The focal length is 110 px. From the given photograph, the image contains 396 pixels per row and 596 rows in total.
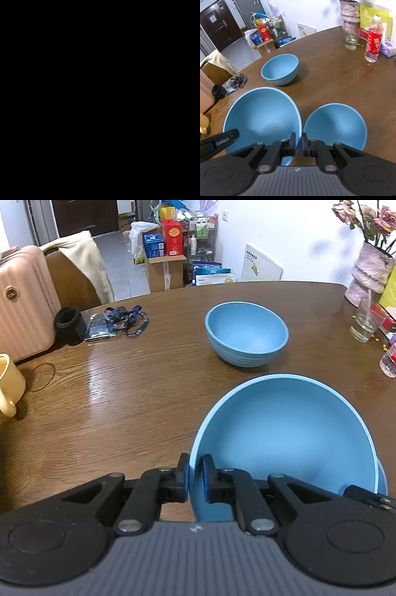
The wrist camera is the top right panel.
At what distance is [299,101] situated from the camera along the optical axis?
1.244 ft

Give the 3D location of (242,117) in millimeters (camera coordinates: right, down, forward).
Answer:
(-100, 34, 183)

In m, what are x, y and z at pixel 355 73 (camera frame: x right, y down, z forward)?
(0.228, -0.101, 0.396)

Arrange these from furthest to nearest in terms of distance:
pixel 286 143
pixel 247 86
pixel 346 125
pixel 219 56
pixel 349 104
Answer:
1. pixel 219 56
2. pixel 247 86
3. pixel 349 104
4. pixel 346 125
5. pixel 286 143

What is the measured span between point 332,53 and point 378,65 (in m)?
0.228

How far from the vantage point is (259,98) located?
0.605ft

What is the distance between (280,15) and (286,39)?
0.528 m

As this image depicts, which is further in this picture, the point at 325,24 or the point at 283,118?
the point at 325,24

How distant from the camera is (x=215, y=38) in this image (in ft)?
10.023

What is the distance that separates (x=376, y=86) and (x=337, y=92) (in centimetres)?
16.2

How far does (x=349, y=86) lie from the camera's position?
1.206 ft

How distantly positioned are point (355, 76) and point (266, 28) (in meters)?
1.713

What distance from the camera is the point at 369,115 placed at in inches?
11.50

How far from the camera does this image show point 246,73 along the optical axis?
0.560 metres

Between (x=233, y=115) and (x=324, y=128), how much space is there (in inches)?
8.61

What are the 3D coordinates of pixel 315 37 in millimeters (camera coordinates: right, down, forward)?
(107, -385, 625)

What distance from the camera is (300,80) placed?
0.432 meters

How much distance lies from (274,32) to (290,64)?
1.735m

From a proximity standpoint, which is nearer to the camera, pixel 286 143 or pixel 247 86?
pixel 286 143

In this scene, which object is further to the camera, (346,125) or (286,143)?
(346,125)

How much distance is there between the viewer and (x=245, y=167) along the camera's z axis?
49mm

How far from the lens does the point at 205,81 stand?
0.437 m

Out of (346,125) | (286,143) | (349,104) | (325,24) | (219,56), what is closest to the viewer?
(286,143)
